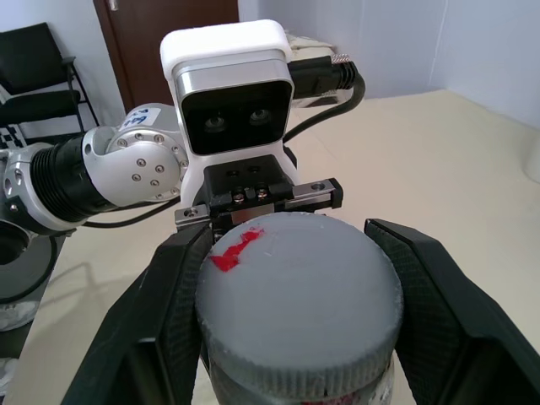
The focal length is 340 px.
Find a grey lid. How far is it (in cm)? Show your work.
Pixel: (299, 311)
Endpoints: (197, 306), (402, 306)
Span in pixels = 402 - 197 = 205 px
Real span ~ 4.3 cm
Depth = focal length * real span / span in pixels = 340 * 4.3 / 205 = 7.1 cm
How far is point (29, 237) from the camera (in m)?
0.249
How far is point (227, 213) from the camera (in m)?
0.134
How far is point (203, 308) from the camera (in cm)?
7.2
